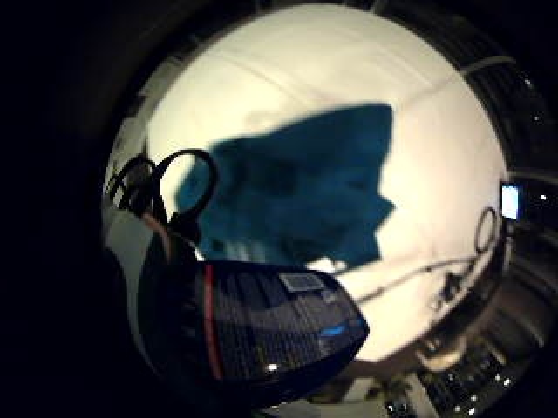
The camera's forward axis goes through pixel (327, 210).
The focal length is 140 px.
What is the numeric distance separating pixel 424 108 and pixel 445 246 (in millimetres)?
293

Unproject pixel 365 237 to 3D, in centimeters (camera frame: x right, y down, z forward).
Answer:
(6.1, 4.3, 22.2)

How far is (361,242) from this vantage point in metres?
0.223

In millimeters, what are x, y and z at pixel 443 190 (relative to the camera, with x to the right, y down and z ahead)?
(227, -39, 216)

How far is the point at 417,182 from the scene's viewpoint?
0.702ft

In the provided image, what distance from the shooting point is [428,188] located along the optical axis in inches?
8.50

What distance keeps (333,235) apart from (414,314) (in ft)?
1.005

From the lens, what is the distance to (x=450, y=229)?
0.741ft

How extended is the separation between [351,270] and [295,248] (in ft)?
0.334

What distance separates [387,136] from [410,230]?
0.166m

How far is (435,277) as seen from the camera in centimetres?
23.7

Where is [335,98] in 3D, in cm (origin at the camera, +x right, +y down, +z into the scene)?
(1.4, -19.3, 19.5)

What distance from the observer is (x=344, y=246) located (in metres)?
0.221

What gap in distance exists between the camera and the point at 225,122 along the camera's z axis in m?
0.195

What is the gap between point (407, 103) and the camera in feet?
0.645

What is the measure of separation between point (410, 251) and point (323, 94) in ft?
1.058

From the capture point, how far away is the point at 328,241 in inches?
8.60

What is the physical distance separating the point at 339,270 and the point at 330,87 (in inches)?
12.71
